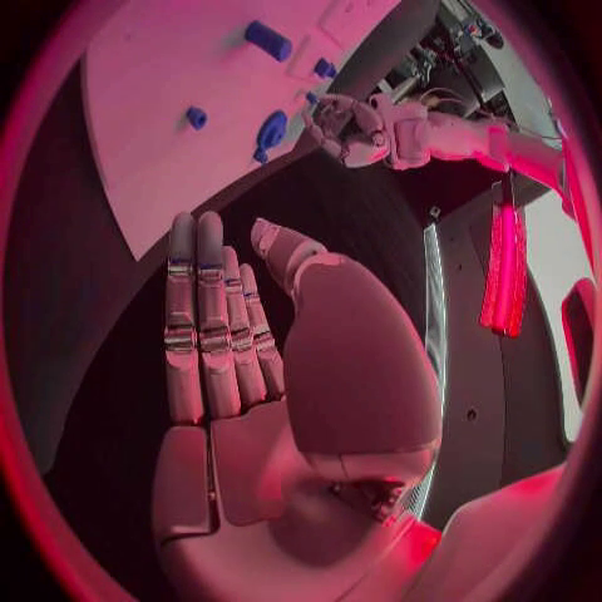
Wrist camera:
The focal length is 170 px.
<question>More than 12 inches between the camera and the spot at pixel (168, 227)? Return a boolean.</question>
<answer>false</answer>
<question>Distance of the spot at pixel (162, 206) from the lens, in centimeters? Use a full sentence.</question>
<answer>The spot at pixel (162, 206) is at a depth of 14.3 centimeters.</answer>
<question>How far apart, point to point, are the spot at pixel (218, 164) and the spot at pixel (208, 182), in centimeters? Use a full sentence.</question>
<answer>A string stretched from the spot at pixel (218, 164) to the spot at pixel (208, 182) would measure 2.5 centimeters.</answer>
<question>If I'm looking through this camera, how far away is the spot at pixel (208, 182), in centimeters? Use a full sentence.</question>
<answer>Along the camera's viewing axis, the spot at pixel (208, 182) is 19.8 centimeters out.</answer>
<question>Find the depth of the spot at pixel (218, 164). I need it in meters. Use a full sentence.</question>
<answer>The spot at pixel (218, 164) lies at roughly 0.189 meters from the camera.</answer>
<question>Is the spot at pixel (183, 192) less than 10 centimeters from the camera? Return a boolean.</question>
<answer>false</answer>
